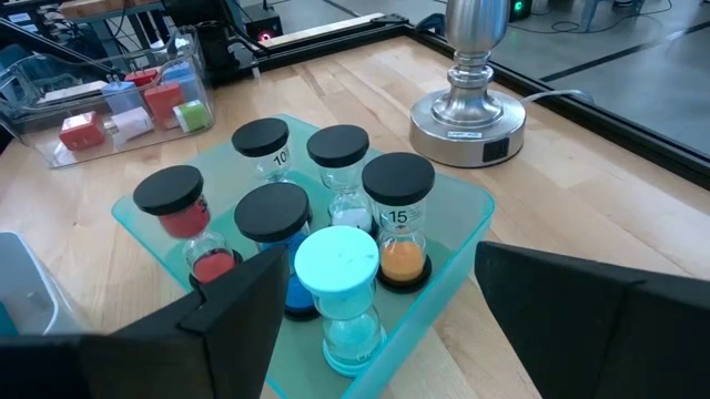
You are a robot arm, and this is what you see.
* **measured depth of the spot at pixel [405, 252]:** 268mm
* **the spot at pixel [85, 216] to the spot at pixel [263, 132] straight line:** 260mm
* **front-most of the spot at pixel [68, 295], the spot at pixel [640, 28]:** the spot at pixel [68, 295]
